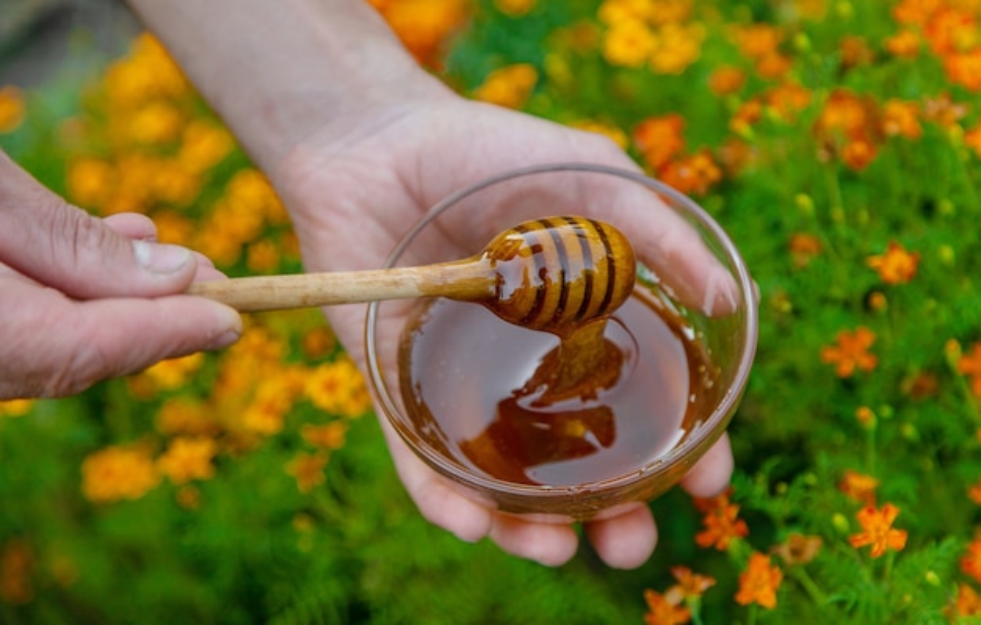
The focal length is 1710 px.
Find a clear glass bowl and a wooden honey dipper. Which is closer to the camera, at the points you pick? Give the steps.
Clear glass bowl: pixel (663, 279), depth: about 49.8 cm
Wooden honey dipper: pixel (492, 279), depth: about 43.7 cm
Depths: 43.7 < 49.8
Closer: wooden honey dipper
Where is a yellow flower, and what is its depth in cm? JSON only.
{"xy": [118, 473], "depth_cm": 61.3}
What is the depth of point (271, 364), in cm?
61.3
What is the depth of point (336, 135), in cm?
56.4
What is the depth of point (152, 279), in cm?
42.2
